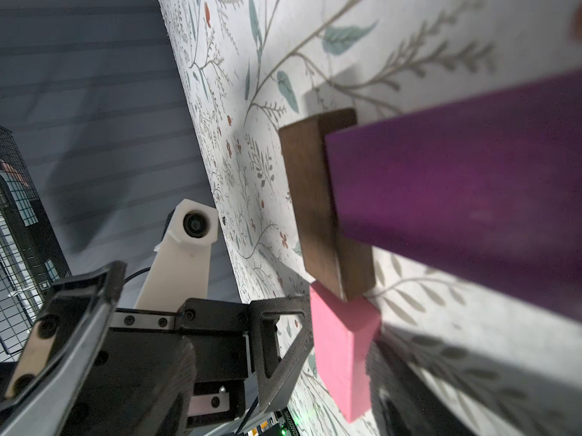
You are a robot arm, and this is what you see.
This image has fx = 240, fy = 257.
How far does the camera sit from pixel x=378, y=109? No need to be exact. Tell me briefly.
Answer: Its depth is about 68mm.
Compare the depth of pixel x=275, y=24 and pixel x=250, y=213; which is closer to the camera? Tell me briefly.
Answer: Pixel x=275, y=24 is nearer the lens.
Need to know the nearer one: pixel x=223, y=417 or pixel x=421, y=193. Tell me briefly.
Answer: Pixel x=421, y=193 is closer to the camera.
